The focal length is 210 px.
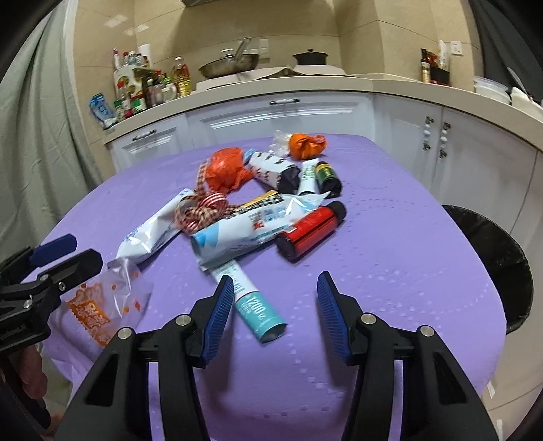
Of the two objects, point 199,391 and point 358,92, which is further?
point 358,92

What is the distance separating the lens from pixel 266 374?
0.310ft

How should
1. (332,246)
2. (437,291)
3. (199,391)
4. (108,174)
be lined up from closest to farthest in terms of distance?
(199,391) < (437,291) < (332,246) < (108,174)

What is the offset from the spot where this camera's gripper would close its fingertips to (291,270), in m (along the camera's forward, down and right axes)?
(0.024, -0.006, 0.011)

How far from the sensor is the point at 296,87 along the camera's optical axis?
675 mm

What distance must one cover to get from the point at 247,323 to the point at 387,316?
88 mm

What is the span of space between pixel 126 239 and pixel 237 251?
0.383ft

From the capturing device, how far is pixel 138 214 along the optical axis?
259 millimetres

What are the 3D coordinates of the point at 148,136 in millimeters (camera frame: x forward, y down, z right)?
(700, -388, -534)

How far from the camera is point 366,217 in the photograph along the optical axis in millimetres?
189

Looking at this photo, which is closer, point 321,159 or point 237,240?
point 237,240

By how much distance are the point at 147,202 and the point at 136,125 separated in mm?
656

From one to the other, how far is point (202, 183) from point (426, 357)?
21.7cm

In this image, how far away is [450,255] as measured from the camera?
133 mm

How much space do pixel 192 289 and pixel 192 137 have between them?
0.79 m

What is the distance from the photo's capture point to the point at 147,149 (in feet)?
2.40

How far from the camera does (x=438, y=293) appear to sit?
4.36 inches

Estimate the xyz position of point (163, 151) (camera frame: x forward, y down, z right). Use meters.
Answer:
(0.749, -0.328, -0.474)

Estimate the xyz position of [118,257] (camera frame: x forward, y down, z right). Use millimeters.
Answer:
(138, 24, -132)

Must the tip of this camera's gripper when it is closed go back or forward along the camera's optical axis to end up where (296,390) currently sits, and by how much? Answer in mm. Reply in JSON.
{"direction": "back", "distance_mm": 44}

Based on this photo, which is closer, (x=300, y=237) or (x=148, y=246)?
(x=300, y=237)

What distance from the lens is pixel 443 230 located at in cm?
15.9

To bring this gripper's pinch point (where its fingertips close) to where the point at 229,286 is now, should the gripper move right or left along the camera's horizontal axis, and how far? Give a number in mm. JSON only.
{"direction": "left", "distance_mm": 27}

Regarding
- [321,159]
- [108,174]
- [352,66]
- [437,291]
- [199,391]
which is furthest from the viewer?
[352,66]

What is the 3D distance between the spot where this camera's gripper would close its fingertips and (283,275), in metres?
0.02

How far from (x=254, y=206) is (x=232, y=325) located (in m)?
0.10

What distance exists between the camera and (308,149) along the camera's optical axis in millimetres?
310
